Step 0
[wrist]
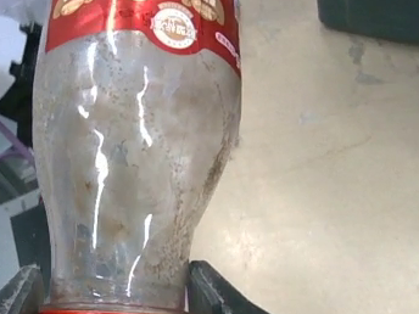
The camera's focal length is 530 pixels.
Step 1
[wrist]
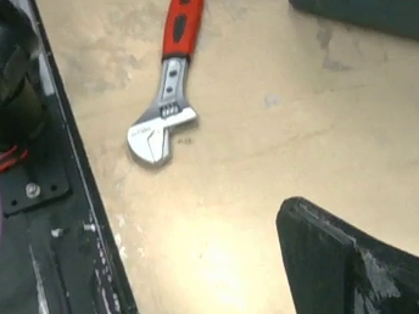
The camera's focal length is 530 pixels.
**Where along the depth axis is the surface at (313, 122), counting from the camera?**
53.1 centimeters

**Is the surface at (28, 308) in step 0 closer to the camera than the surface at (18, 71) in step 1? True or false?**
True

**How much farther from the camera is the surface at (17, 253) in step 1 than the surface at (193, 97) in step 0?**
31.0 centimeters

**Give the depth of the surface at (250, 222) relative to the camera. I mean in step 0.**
50.5 centimeters

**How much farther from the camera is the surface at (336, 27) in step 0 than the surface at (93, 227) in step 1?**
12.9 centimeters

